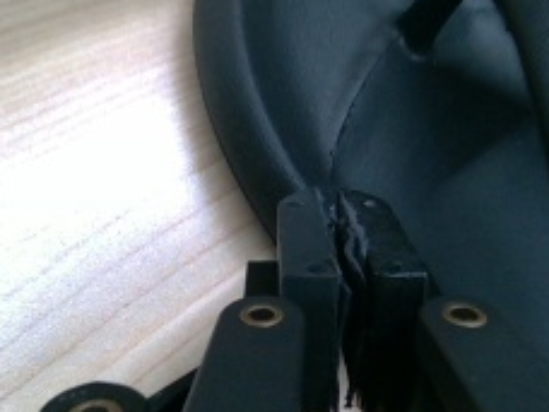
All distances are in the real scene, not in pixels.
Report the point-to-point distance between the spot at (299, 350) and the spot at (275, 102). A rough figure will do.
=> 75 millimeters
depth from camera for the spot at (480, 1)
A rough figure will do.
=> 163 millimeters
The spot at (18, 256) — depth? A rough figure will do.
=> 113 millimeters
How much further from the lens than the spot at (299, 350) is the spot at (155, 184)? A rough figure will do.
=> 63 millimeters
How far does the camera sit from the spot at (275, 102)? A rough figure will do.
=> 127 millimeters
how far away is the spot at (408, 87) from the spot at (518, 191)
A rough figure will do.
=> 46 millimeters
